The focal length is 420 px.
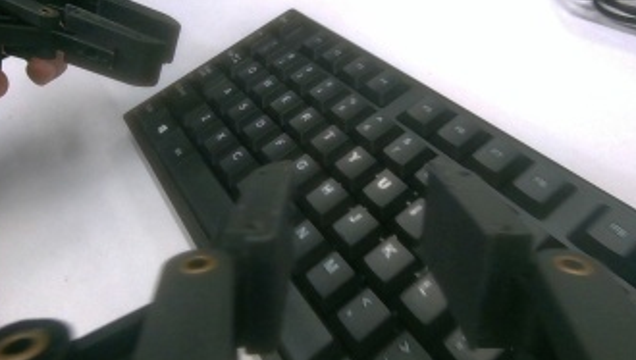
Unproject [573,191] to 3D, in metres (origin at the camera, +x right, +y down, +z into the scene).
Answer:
(0.091, 0.004, 0.147)

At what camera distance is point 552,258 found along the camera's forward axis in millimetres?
66

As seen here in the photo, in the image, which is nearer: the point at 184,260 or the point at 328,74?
the point at 184,260

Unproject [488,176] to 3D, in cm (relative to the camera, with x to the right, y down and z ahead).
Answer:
(6.5, -0.2, 15.9)

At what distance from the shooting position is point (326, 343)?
0.449 ft

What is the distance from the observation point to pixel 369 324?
0.136 meters

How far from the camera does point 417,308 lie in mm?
135

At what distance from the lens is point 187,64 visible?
0.971ft

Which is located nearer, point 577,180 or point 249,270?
point 249,270

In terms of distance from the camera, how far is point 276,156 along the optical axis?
19.1cm

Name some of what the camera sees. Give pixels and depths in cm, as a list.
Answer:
- keyboard (338,128): 19.9 cm

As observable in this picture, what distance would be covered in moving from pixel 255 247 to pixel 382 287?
8.3cm

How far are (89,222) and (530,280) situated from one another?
0.717 ft

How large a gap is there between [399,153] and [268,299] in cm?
11.4

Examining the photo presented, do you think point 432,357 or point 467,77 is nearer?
point 432,357

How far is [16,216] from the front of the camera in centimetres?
23.7

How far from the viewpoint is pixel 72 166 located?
25.3 centimetres

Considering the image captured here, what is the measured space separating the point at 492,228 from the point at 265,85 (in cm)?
17.6
